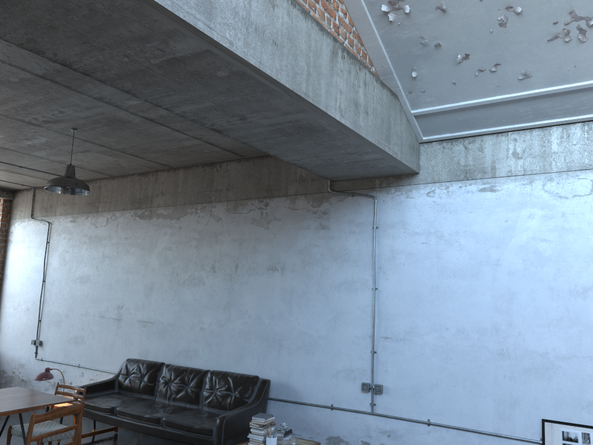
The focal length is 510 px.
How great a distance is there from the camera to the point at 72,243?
8947 mm

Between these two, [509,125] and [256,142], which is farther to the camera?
[509,125]

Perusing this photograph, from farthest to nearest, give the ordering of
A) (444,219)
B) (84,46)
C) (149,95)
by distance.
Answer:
(444,219)
(149,95)
(84,46)

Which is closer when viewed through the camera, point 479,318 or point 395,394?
point 479,318

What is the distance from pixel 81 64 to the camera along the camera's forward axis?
325 cm

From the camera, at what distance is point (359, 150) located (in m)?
4.93

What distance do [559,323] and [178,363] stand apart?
4903 mm

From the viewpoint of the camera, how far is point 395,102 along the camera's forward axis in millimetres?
5196

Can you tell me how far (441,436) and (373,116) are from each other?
10.7 feet

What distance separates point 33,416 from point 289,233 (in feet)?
11.3

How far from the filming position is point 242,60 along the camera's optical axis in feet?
10.2

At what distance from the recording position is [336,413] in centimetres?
586

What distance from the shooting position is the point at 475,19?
14.2ft

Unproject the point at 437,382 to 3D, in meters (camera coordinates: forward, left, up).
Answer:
(5.30, -1.46, -1.65)

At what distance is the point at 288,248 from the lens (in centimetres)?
652

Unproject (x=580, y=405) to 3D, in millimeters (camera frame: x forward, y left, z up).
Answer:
(4607, -2548, -1644)

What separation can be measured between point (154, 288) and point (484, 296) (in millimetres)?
4761

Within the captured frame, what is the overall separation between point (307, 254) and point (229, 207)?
146 centimetres

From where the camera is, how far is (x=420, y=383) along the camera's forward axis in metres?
5.39

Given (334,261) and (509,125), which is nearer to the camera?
(509,125)

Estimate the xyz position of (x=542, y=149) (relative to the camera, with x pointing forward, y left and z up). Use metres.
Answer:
(5.07, -2.43, 0.72)

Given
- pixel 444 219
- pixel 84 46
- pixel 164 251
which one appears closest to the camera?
pixel 84 46

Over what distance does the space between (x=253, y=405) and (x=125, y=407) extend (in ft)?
5.58
